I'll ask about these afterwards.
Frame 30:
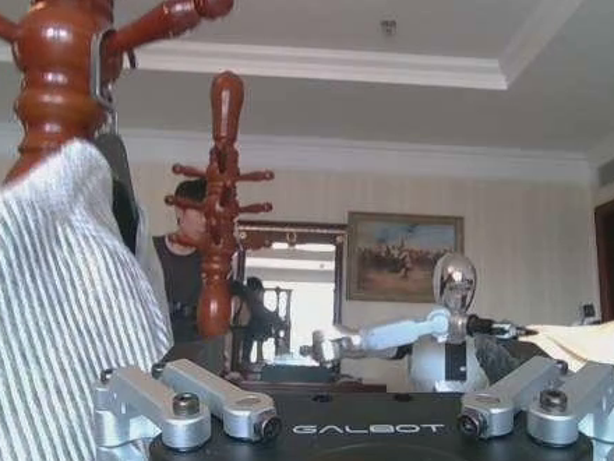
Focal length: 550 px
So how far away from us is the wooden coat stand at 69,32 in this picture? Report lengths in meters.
0.45
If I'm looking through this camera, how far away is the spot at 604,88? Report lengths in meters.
2.96
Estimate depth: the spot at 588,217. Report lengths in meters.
3.89
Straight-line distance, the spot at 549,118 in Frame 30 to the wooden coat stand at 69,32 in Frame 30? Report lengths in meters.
3.42
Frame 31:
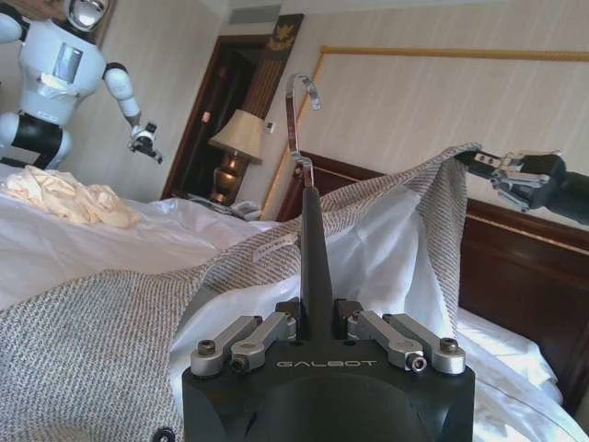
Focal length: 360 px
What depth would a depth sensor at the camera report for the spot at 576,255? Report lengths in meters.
1.52
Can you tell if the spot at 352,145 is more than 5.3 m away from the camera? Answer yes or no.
No.
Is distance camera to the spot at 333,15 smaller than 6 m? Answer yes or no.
Yes.
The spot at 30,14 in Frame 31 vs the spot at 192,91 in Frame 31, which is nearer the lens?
spot at 30,14 in Frame 31
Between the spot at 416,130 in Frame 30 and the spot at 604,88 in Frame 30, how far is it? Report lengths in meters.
1.15
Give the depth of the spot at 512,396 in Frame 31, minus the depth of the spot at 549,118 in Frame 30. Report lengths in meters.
-2.54
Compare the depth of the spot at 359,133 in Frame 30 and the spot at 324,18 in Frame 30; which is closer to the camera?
spot at 324,18 in Frame 30
